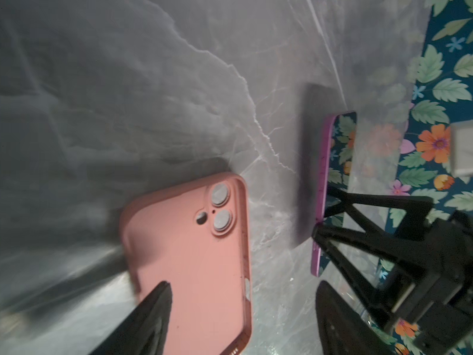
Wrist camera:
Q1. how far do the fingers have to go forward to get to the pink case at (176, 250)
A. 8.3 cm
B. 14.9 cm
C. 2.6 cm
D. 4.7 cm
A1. C

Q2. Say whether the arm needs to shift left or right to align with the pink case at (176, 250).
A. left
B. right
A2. A

